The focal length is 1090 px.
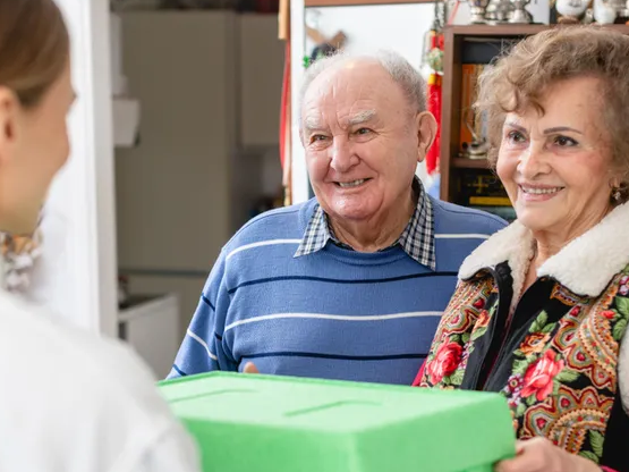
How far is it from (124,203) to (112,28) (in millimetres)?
1338

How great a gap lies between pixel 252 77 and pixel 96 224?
186cm

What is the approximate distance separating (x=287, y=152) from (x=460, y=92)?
2.51ft

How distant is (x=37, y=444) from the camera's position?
78 cm

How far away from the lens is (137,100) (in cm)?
569

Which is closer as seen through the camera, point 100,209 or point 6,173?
point 6,173

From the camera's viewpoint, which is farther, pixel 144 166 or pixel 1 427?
pixel 144 166

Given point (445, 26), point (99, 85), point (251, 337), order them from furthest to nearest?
point (99, 85) → point (445, 26) → point (251, 337)

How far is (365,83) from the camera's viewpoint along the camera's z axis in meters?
2.00

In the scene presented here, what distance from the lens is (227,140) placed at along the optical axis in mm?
6024

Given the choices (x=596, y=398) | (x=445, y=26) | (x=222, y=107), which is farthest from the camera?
(x=222, y=107)

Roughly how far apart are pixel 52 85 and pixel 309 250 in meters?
1.12

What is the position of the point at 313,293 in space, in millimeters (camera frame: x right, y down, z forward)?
(-2, 101, 1932)

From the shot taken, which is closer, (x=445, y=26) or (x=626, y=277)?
(x=626, y=277)

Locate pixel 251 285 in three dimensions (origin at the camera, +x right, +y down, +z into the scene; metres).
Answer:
(-0.11, 0.09, 1.97)

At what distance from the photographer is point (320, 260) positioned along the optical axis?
1973mm

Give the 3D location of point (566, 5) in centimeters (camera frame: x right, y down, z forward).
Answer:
(84, -77, 364)

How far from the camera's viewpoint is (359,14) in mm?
4088

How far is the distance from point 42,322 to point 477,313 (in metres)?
0.85

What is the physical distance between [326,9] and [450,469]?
3.26m

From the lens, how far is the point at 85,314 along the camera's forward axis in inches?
181

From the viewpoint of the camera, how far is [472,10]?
12.3 ft

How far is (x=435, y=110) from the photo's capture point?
3.87m
